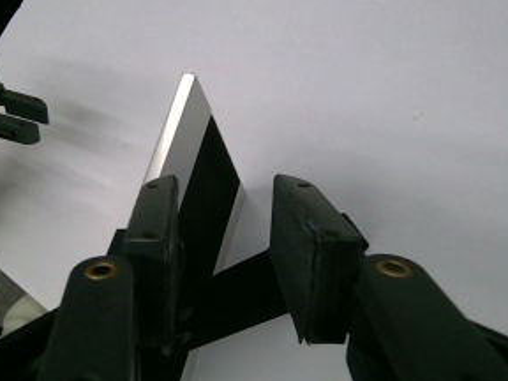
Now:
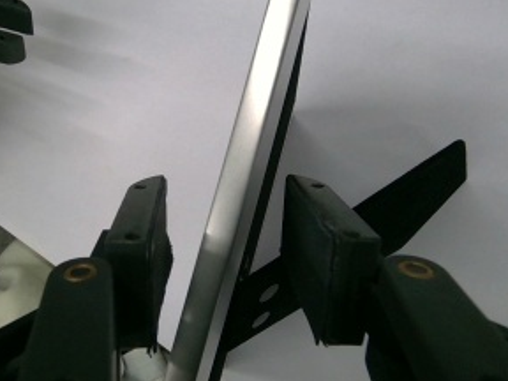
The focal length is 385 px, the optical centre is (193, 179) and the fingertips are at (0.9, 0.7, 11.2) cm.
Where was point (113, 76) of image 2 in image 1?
[114, 158]
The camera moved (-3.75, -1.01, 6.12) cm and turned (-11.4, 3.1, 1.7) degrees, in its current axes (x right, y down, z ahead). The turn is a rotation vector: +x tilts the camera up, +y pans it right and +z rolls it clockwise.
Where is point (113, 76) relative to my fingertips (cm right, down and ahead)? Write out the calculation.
In image 1: (114, 158)
Lens distortion: small
Corrected for the turn = (114, 158) rotated by (11.4, -3.1, -1.7) degrees = (87, 81)
Parallax in x = 87 − 113 = -26 px
Pixels from centre = 87 − 193 = -106 px
Depth = (focal length × move right − pixels from centre × move ahead) ÷ parallax = (385 × (-3.75) − (-106) × 6.12) ÷ (-26) = (-1443.75 − (-648.72)) ÷ (-26) = -795.03 ÷ (-26) = 30.6 cm
Right of the camera = (x − centre x) × depth ÷ focal length = (113 − 193) × 30.6 ÷ 385 = -6.4 cm
Down from the camera = (y − centre y) × depth ÷ focal length = (76 − 179) × 30.6 ÷ 385 = -8.2 cm
Offset = (right, down, depth) − fingertips = (-6.4, -8.2, 30.6) − (0.9, 0.7, 11.2) = (-7.3, -8.9, 19.4) cm
Between the fingers? no
